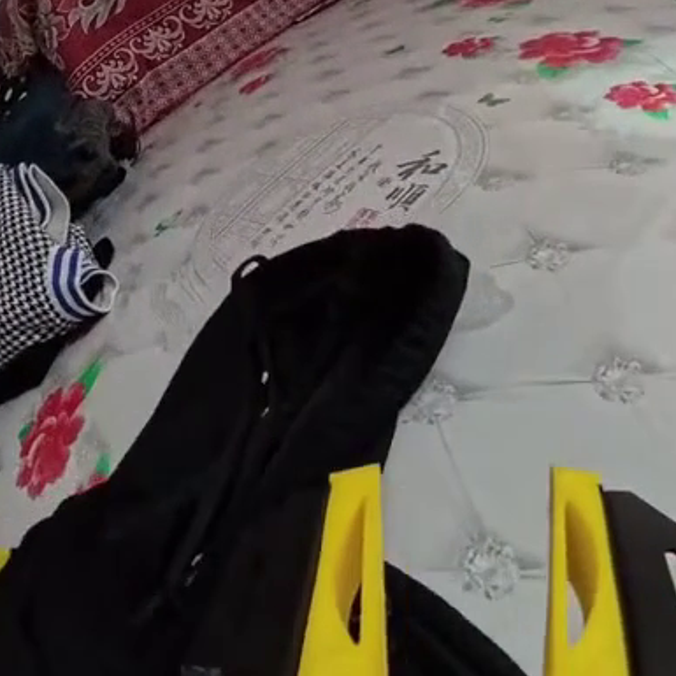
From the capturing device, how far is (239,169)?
2.035ft

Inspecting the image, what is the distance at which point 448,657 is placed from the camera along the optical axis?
172 mm

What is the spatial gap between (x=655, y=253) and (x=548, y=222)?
79mm

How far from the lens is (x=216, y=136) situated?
760 mm

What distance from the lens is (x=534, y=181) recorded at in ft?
1.186

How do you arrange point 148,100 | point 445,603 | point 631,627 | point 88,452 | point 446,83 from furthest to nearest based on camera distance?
point 148,100, point 446,83, point 88,452, point 445,603, point 631,627

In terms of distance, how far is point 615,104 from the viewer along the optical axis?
39.7 centimetres

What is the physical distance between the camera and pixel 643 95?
393 millimetres

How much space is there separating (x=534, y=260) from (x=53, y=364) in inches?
20.91

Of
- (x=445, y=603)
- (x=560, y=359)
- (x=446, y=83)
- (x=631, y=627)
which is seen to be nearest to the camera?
(x=631, y=627)

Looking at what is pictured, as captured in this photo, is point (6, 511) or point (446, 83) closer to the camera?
point (6, 511)

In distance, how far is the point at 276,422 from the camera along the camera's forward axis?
0.997ft

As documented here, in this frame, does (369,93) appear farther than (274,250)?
Yes

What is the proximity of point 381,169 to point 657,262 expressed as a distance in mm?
271

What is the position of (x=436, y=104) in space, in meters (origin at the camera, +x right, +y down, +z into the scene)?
(0.095, -0.257, 0.515)

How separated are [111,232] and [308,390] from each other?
55.8 cm

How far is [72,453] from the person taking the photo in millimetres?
422

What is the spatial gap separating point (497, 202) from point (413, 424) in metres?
0.194

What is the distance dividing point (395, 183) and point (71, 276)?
353 mm

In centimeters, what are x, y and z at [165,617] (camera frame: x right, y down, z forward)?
(-10.7, 15.3, 24.8)

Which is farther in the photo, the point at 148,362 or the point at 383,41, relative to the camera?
the point at 383,41

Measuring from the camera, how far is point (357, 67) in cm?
70.0

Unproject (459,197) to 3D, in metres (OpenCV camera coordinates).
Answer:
(0.091, -0.114, 0.385)
